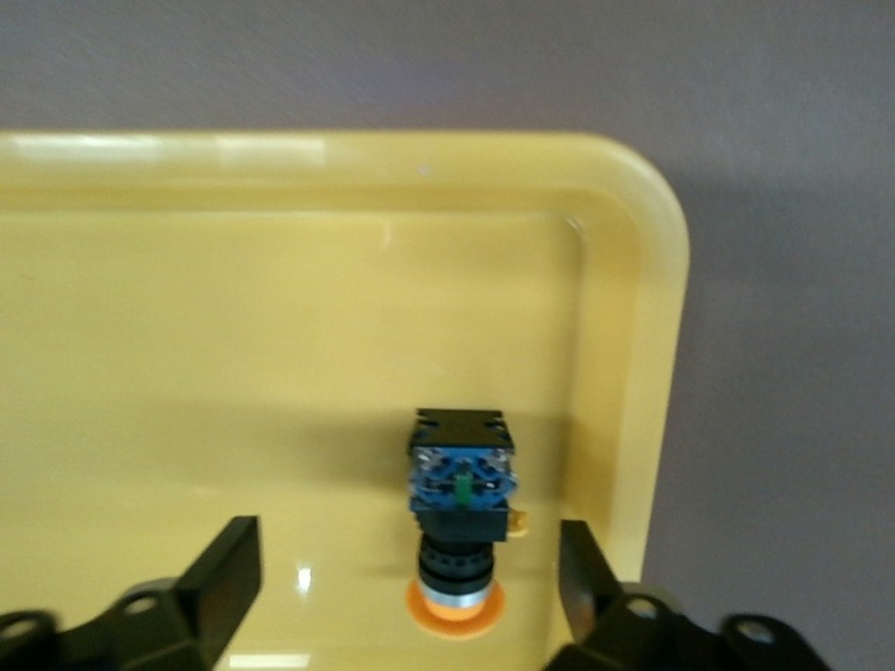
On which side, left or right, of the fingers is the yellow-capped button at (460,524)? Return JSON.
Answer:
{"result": "right"}
